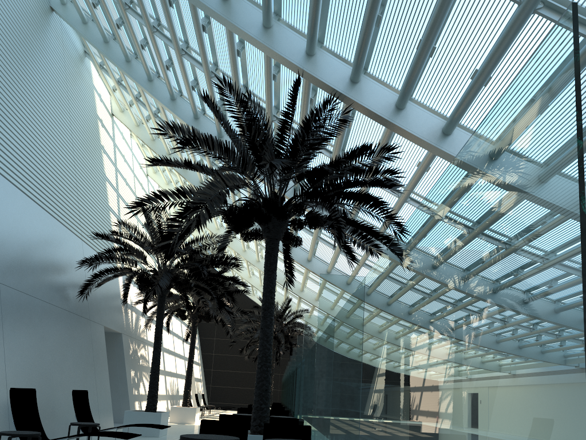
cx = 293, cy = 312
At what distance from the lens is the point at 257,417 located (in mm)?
8483

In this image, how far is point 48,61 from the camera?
14907 mm

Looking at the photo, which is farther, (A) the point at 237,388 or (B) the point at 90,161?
(A) the point at 237,388

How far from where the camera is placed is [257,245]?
79.9 feet

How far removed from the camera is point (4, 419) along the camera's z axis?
9.57 metres

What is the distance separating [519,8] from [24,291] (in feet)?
34.9

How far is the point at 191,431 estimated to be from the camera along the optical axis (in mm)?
16001

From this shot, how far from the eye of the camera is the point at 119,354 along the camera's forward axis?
1811 cm

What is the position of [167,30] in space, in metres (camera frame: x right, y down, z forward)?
(-3.16, -7.14, 12.61)

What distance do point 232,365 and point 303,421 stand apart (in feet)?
103

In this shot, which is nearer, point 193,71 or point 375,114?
point 375,114

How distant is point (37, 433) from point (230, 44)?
8367mm

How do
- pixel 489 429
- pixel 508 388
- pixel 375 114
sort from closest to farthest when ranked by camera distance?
pixel 508 388
pixel 489 429
pixel 375 114

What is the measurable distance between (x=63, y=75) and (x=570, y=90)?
1811cm

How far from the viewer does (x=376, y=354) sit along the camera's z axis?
461cm

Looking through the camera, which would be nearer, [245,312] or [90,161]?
[90,161]

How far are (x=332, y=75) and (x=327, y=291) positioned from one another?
5420 mm

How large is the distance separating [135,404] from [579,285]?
61.2 feet

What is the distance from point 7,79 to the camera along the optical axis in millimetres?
11926

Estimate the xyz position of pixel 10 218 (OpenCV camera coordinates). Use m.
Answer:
(-6.24, -2.08, 11.00)

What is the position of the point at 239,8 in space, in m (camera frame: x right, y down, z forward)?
(-0.99, -5.62, 9.23)

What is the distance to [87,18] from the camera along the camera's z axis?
51.9 ft

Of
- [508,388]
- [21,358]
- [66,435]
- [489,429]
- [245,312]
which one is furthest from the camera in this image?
[245,312]
